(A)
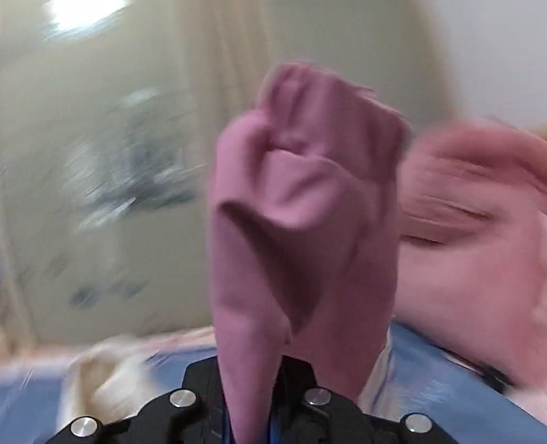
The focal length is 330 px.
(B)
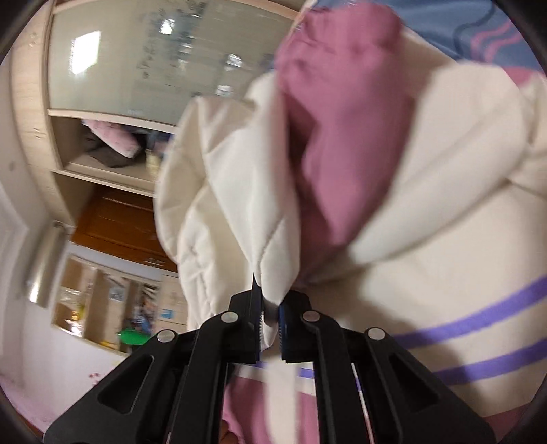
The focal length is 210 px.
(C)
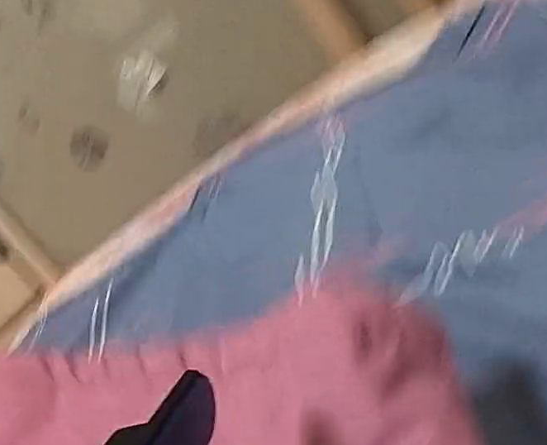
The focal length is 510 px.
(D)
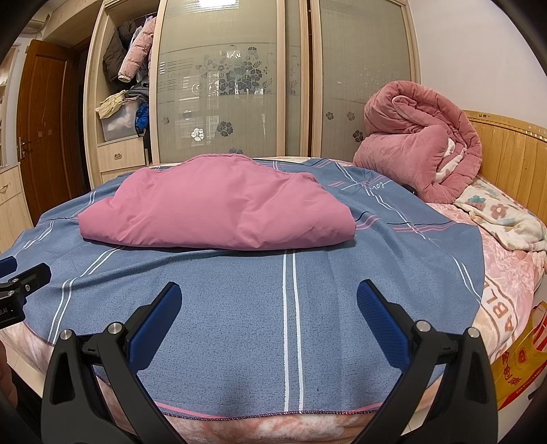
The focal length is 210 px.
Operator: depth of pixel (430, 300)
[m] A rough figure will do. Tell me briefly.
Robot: Maybe 0.20 meters.
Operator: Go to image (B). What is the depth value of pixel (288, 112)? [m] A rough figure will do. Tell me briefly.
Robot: Its depth is about 0.12 meters.
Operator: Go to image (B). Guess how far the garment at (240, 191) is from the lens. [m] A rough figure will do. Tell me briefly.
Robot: 0.13 meters from the camera.
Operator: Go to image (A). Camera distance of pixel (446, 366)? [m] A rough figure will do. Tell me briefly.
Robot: Somewhere near 0.52 meters.
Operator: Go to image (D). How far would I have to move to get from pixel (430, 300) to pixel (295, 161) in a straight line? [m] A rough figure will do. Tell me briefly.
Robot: Close to 0.96 meters.
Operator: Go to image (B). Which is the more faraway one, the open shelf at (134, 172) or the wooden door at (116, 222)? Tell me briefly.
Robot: The wooden door is the farther one.
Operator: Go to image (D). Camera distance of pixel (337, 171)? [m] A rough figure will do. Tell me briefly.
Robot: 0.88 meters from the camera.
